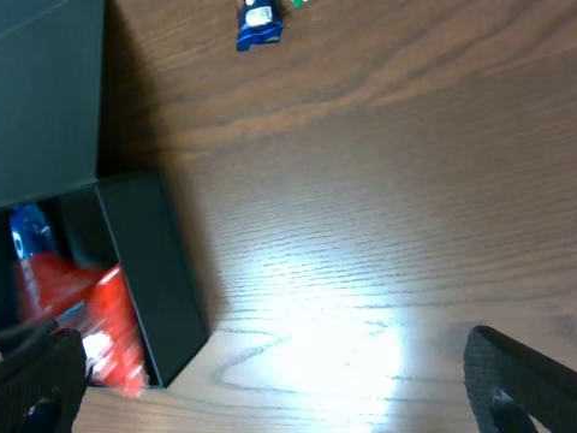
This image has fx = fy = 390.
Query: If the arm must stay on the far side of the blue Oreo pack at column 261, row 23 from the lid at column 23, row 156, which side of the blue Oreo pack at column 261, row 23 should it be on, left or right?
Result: Right
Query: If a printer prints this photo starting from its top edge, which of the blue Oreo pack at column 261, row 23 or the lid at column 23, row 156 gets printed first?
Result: The blue Oreo pack
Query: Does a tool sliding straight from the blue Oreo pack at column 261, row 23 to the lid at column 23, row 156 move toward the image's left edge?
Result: Yes
